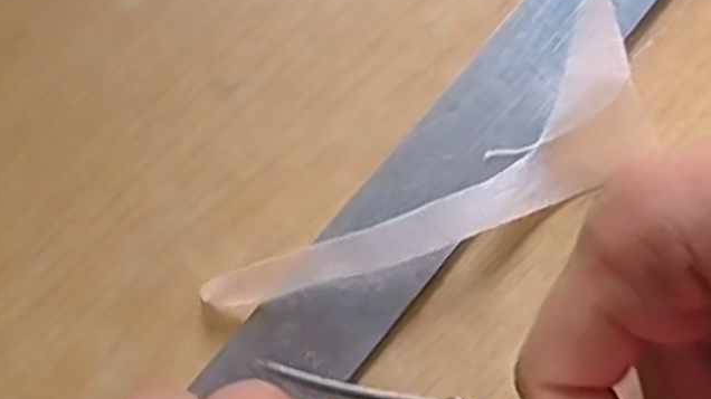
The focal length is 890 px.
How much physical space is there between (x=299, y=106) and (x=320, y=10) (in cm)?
3.0

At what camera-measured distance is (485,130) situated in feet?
0.789

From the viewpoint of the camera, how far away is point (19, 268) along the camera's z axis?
230 mm

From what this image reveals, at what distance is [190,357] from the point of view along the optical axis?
22.5 centimetres

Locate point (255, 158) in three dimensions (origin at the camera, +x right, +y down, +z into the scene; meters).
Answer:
(-0.027, -0.011, 0.239)

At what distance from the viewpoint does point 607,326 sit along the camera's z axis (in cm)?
16.9

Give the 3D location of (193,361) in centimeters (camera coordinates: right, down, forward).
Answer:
(-4.1, 4.1, 22.4)

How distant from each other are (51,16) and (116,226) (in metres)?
0.065

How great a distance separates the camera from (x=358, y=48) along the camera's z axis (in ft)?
0.814

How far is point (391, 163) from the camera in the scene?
0.778 feet

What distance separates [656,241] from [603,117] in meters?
0.082

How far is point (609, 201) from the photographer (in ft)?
0.561

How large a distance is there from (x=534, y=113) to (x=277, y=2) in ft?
0.256

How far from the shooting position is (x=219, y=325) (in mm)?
227

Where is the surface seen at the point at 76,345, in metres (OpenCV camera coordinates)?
(-0.072, 0.038, 0.226)

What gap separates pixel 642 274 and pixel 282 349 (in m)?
0.096

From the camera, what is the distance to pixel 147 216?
0.772ft
